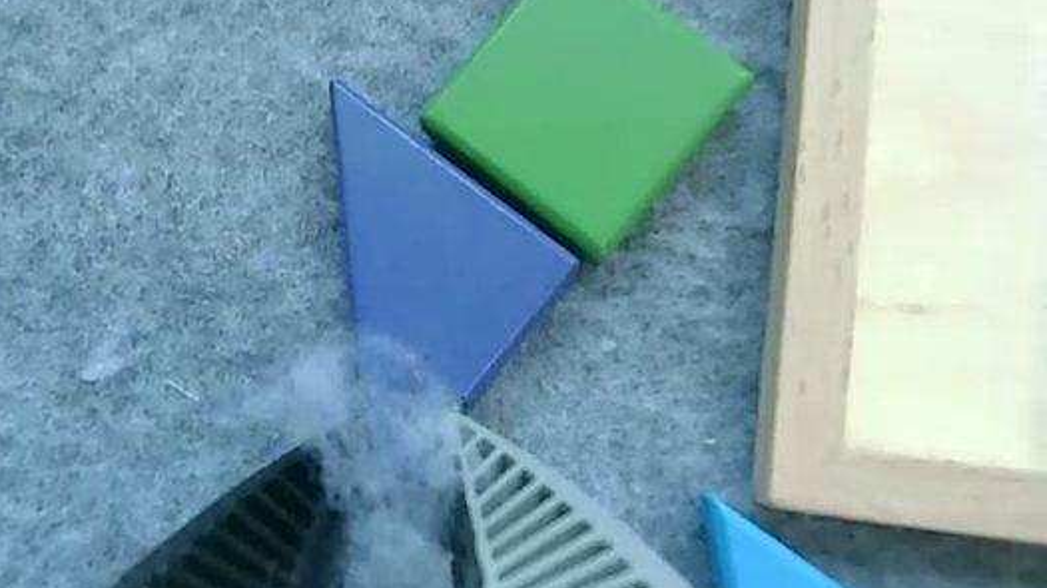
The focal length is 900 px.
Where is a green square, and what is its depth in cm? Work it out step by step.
Location: (583, 104)
Endpoints: (509, 193), (659, 7)
Span in the image = sqrt((659 - 509)^2 + (193 - 7)^2) = 239 px
Actual span ≈ 3.4 cm
Distance = focal length * actual span / span in the image = 900 * 3.4 / 239 = 12.8 cm
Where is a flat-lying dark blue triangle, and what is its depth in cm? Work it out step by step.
Location: (451, 274)
Endpoints: (353, 310), (459, 170)
Span in the image = sqrt((459 - 353)^2 + (310 - 170)^2) = 176 px
Actual span ≈ 2.5 cm
Distance = focal length * actual span / span in the image = 900 * 2.5 / 176 = 12.8 cm
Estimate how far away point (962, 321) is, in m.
0.126
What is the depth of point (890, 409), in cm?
12.2
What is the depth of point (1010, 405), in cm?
12.1
